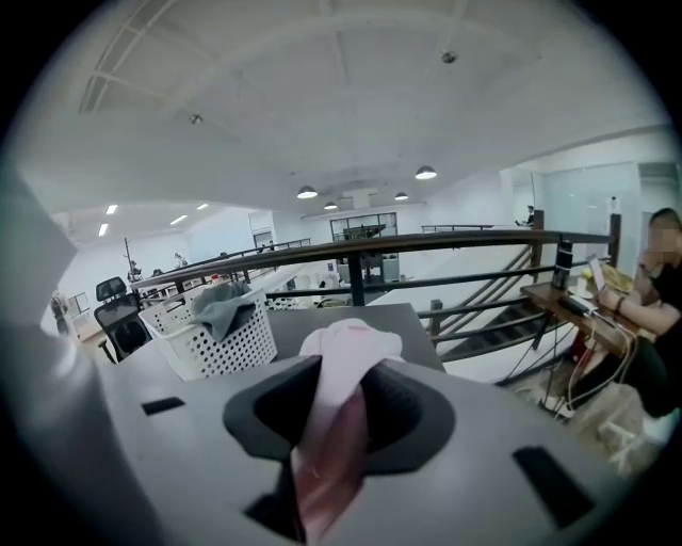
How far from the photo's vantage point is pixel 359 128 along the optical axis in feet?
9.261

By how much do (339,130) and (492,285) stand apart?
13.903 feet

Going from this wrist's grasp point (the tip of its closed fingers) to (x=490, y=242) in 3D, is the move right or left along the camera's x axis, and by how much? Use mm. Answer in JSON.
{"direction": "right", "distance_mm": 725}

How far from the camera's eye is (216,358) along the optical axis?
252 mm

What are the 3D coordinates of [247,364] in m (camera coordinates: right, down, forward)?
(-0.228, 0.211, 0.328)

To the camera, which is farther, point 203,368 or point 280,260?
point 280,260

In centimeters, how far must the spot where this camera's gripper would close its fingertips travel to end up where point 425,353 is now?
37.7

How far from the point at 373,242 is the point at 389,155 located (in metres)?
4.613

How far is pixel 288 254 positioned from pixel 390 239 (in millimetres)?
483

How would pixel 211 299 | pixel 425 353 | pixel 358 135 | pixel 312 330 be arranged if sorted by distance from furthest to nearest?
1. pixel 358 135
2. pixel 312 330
3. pixel 425 353
4. pixel 211 299

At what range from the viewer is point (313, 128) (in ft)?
8.759

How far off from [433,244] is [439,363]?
500 millimetres

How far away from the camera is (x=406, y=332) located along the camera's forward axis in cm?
46.8

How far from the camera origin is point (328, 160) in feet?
12.780

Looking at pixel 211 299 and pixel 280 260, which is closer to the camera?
pixel 211 299

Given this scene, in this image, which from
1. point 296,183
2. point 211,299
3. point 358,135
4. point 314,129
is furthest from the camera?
point 296,183

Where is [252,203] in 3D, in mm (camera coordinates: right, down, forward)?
(-2308, -1877, 3593)

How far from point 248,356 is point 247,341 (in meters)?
0.040

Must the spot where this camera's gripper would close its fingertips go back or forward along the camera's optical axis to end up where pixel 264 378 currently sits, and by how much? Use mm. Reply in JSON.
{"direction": "back", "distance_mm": 42}

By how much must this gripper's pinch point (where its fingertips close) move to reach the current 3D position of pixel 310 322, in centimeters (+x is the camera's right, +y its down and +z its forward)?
(-11.7, 12.6, 50.1)

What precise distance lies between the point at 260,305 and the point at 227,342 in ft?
0.386

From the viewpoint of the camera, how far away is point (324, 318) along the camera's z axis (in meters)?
0.628

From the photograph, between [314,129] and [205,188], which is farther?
[314,129]

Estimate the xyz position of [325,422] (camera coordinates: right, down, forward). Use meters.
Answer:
(-0.010, 0.087, 0.076)

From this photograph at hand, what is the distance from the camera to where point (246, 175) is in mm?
3072

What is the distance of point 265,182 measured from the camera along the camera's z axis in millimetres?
3738

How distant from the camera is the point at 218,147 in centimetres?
214.2
